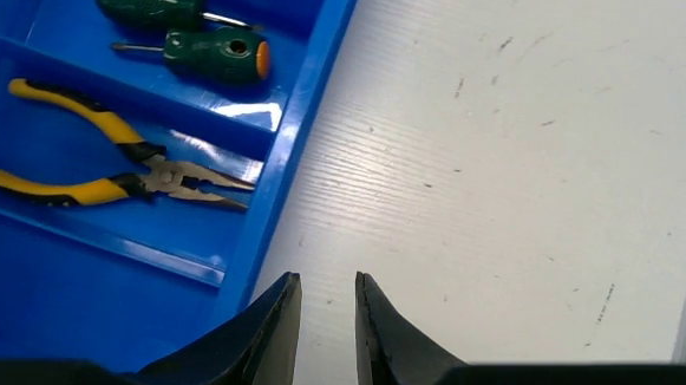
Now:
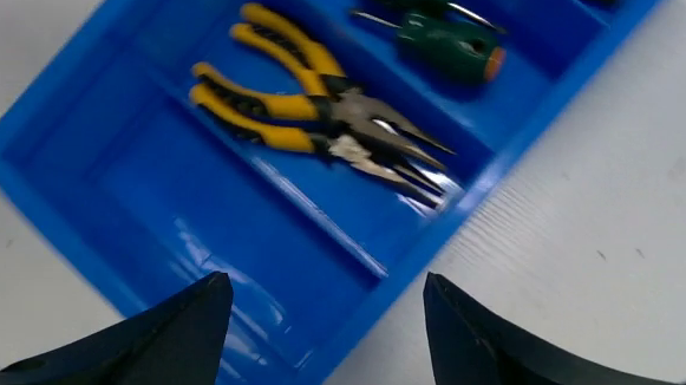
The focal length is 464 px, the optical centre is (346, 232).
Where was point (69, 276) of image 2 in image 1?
out of view
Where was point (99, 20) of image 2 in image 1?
out of view
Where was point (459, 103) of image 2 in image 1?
[251, 98]
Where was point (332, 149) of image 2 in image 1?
[147, 186]
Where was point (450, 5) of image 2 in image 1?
[204, 15]
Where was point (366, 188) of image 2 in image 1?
[197, 208]
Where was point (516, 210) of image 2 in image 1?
[340, 175]
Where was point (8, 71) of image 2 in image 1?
out of view
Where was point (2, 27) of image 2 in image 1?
out of view
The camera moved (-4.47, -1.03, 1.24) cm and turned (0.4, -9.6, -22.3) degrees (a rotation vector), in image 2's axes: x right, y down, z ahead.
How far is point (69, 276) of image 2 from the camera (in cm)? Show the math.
Match in image 1: out of view, so can't triangulate
Depth by eye ≈ 30.0 cm
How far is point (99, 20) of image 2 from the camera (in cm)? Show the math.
Match in image 1: out of view, so can't triangulate
Depth by eye ≈ 21.7 cm
